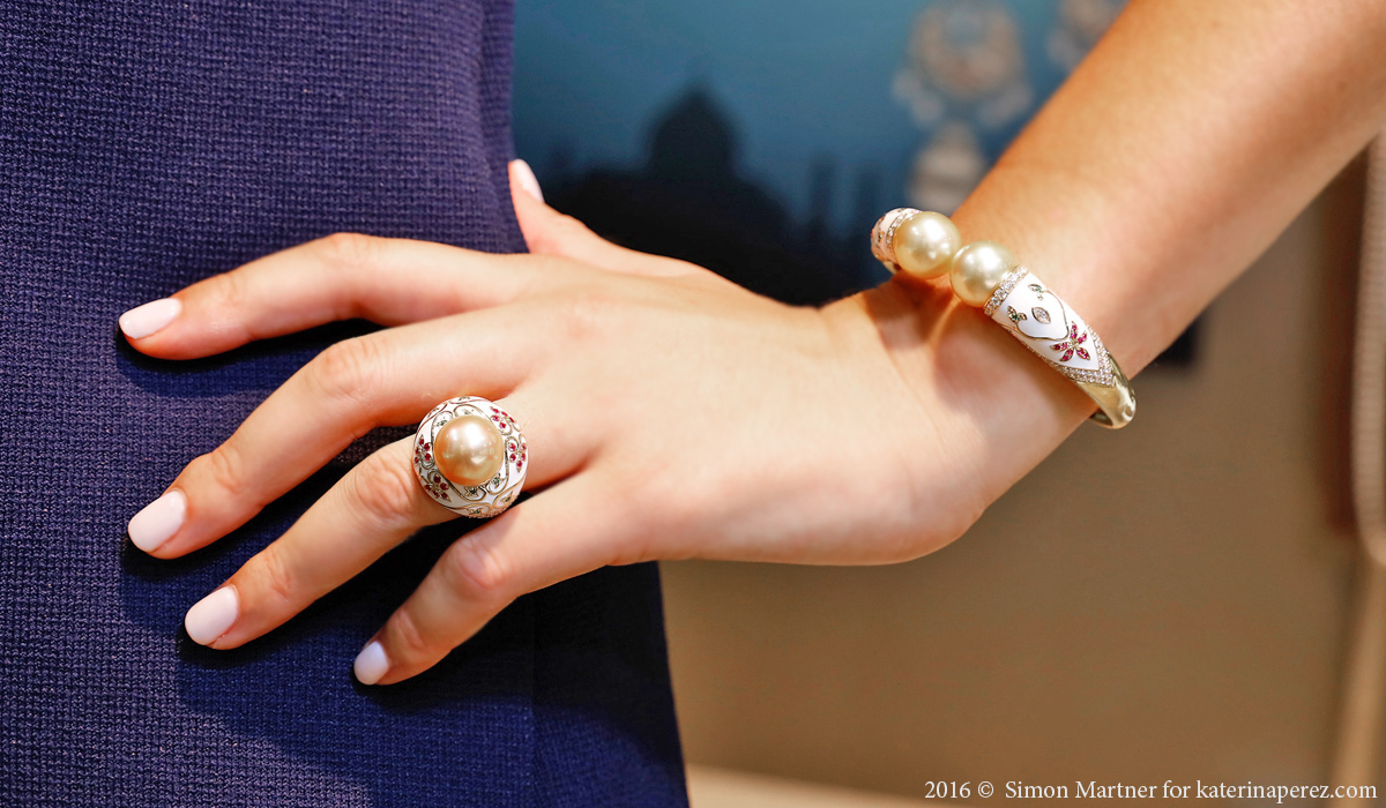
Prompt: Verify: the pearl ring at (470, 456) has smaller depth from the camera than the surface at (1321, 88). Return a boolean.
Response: True

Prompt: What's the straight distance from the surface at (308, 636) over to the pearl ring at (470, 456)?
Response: Looks like 5.2 cm.

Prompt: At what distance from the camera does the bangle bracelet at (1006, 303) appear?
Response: Around 18.8 cm.

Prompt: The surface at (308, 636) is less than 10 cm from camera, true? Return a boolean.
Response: False

